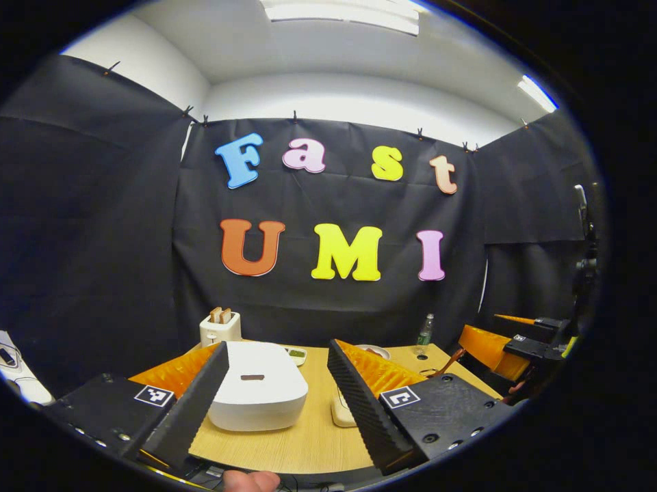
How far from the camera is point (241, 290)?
0.932 metres

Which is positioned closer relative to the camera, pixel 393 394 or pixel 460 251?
pixel 393 394

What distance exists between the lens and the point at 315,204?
3.319 ft

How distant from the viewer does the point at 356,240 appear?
1014 millimetres

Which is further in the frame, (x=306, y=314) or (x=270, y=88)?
(x=270, y=88)

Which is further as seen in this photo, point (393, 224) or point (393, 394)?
point (393, 224)

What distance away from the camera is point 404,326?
979 mm

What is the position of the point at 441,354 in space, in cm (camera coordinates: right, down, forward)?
(53.8, 54.0, 77.4)

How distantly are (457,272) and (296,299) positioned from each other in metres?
0.850

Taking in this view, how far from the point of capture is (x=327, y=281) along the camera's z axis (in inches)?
39.07

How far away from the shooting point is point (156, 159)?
703 mm

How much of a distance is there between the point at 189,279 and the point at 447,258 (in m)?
1.317

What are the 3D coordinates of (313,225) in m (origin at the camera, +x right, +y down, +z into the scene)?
(-0.067, -0.106, 1.005)

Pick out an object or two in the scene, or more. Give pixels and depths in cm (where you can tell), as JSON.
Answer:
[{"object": "wooden table", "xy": [315, 444]}, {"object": "white rice cooker", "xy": [259, 393], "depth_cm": 31.7}, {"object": "toaster", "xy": [219, 326], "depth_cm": 62.4}]

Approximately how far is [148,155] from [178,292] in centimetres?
78.0

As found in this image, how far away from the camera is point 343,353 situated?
0.412ft

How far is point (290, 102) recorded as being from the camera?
3.982ft

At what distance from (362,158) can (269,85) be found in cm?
113.5
